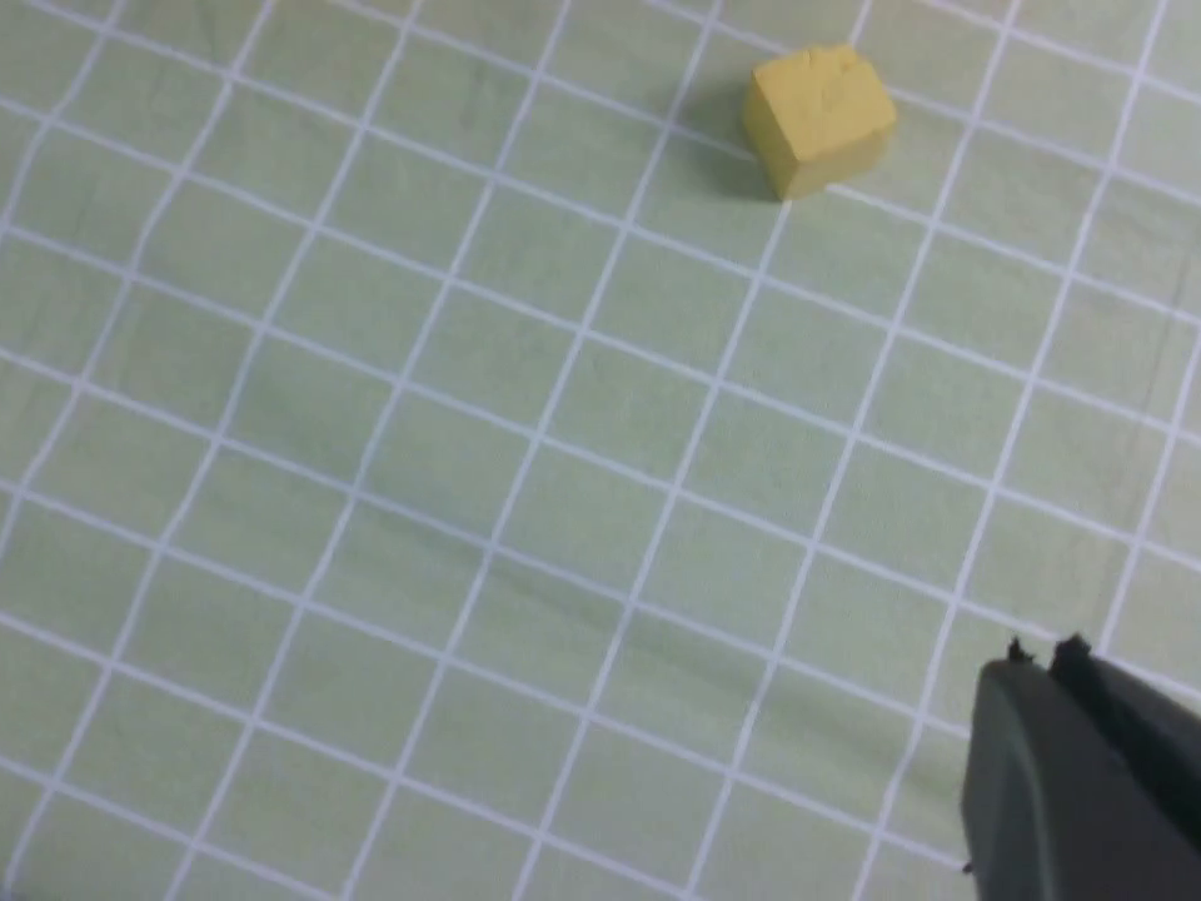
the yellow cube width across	0.046 m
